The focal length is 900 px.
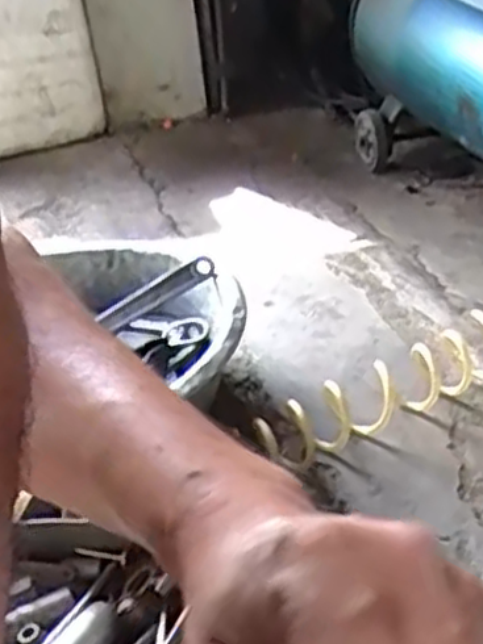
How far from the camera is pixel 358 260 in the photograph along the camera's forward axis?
1.295m

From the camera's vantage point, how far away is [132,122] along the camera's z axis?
6.116 ft

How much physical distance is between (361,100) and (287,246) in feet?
1.755

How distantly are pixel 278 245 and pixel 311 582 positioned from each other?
1184mm

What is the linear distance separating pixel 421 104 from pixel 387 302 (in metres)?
0.424

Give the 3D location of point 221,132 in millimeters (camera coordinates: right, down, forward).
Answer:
(-35, -378, 1874)

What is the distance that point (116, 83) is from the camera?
5.982ft

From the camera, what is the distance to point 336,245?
134.4 centimetres

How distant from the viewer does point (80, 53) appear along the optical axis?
177.0 centimetres

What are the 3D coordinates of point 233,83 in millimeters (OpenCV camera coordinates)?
(-10, -476, 1880)

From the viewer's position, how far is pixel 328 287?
4.033ft

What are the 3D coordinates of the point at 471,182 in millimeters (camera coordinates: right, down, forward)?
(390, -234, 1519)

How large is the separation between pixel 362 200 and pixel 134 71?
22.84 inches

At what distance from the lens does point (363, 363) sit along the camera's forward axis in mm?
1051

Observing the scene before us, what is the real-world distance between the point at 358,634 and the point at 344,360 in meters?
0.875

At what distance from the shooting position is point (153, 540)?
305mm

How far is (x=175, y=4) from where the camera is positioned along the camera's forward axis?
1.799 m

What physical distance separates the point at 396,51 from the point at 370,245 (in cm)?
34.3
